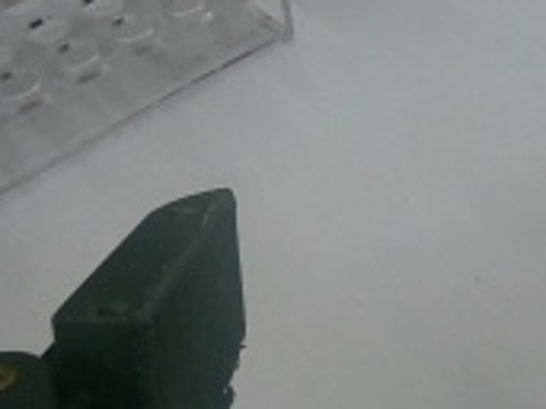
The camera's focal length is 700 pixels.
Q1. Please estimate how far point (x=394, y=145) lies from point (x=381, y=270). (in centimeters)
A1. 6.0 cm or so.

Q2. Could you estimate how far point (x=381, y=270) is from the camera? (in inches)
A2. Its depth is about 9.0 in.

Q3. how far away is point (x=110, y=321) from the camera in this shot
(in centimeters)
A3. The depth is 7.3 cm.

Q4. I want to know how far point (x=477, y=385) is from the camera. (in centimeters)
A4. Maybe 19.5 cm.

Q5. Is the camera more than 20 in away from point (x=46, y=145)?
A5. no

